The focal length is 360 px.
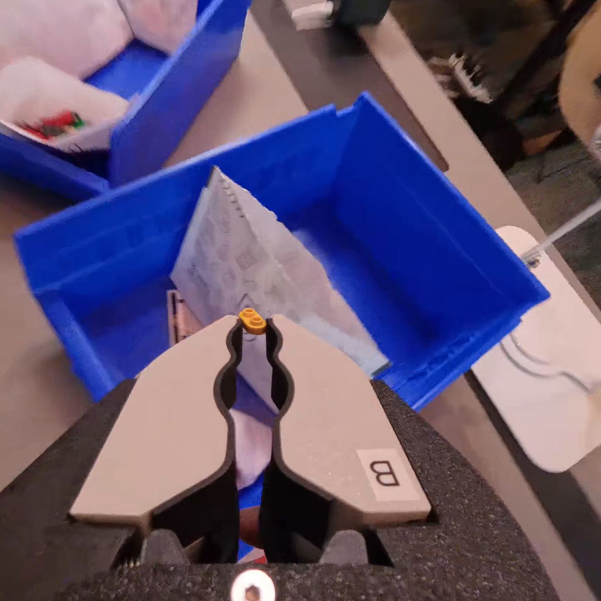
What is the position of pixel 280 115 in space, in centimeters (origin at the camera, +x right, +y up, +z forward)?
(-2.8, 20.2, 43.8)

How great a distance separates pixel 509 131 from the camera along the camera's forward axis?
1603mm

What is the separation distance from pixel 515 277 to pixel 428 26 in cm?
210.4

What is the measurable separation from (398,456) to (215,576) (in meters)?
0.043

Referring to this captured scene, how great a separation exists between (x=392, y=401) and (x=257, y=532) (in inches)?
5.45

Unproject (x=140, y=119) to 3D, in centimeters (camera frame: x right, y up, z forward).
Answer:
(-11.8, 12.7, 26.8)

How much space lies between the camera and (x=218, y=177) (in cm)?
23.7

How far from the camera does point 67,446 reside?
0.067 metres

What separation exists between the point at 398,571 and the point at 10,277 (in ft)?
1.139

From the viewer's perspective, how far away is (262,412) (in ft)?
0.934

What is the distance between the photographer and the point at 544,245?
1.260 feet

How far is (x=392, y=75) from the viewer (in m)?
0.519

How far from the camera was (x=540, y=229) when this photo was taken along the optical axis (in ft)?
1.525

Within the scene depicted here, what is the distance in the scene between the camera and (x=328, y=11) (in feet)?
1.721

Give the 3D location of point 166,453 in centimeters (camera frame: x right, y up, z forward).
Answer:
(-2.8, -3.2, 6.8)

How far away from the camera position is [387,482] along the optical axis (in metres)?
0.068
